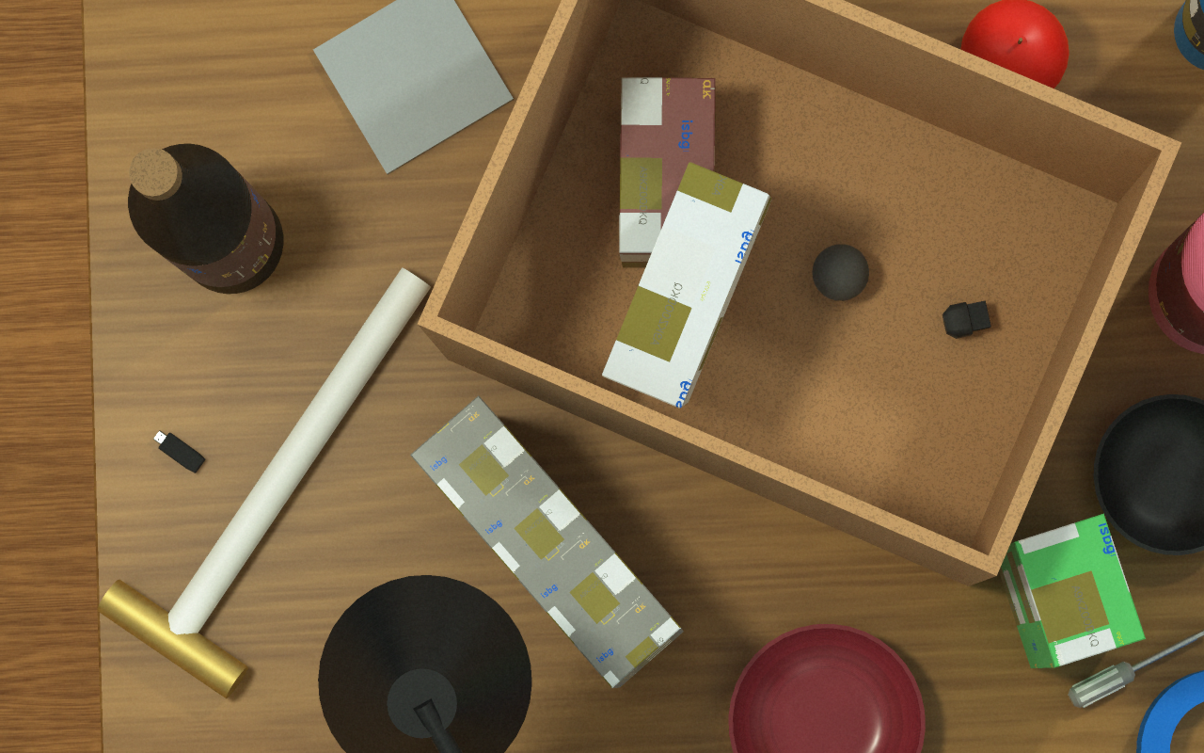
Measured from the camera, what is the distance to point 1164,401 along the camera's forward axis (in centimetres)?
212.5

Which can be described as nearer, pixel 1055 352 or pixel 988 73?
pixel 988 73

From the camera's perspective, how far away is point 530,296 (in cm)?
217.1

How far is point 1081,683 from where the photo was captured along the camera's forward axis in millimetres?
2122

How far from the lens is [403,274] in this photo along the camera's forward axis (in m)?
2.15

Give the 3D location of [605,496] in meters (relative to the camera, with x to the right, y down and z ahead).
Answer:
(0.002, 0.085, 2.158)

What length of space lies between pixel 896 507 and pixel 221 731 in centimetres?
50.0

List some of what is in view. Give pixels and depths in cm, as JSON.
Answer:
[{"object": "screwdriver", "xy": [1118, 676], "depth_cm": 211.6}, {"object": "box", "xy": [1069, 594], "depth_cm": 198.2}]

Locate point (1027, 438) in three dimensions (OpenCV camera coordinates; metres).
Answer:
(0.283, 0.041, 2.037)

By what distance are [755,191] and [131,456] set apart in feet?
1.65

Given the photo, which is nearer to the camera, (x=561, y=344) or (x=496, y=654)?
(x=496, y=654)

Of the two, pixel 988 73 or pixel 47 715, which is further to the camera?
pixel 47 715

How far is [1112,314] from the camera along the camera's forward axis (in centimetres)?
215.7

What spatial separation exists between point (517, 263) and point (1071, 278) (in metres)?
0.39

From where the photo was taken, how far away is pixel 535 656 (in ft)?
7.05

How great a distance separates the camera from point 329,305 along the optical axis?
7.149 feet

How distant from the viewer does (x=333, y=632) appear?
1.84m

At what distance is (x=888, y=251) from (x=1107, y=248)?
174mm
